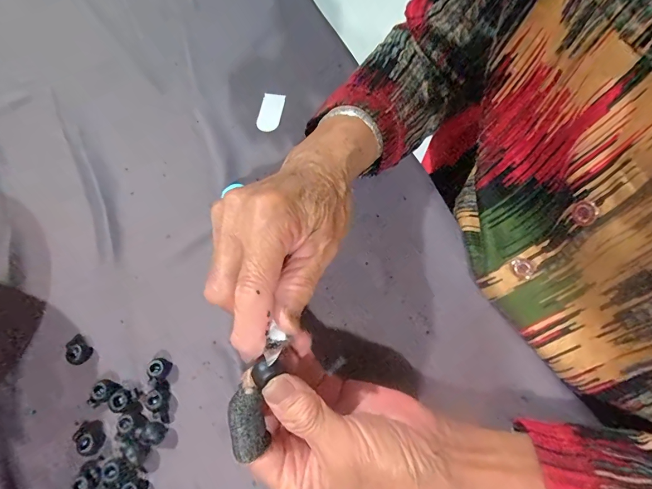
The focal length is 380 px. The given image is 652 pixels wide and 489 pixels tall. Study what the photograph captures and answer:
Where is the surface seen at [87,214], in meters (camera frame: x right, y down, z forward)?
(-0.216, -0.027, 0.343)

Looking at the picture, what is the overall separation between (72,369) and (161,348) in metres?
0.07

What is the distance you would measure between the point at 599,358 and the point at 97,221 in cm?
40.6

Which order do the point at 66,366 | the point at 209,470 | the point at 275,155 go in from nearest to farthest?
the point at 209,470, the point at 66,366, the point at 275,155

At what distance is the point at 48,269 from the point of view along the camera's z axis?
0.32m

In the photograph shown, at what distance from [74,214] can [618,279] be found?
419mm

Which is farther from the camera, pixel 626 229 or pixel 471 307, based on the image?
pixel 471 307

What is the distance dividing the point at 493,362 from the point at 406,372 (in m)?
0.07

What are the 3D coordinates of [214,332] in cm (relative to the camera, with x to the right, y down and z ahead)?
(-8.6, 6.8, 29.5)

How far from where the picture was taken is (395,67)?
1.072ft

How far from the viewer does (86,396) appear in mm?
281

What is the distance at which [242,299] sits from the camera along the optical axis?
7.19 inches

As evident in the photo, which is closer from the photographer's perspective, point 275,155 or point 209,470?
point 209,470

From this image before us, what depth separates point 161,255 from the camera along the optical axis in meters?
0.33

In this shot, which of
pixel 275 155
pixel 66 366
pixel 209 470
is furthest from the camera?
pixel 275 155

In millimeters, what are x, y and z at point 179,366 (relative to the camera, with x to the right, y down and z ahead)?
(-112, 93, 289)

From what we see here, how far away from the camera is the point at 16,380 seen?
0.28 meters

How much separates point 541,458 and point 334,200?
0.624 feet

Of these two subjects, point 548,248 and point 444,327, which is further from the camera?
point 444,327

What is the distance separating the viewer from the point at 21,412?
26.8 centimetres

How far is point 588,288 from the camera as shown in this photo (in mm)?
245

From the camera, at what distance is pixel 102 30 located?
63.9cm

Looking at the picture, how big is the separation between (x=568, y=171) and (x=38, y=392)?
1.275 feet
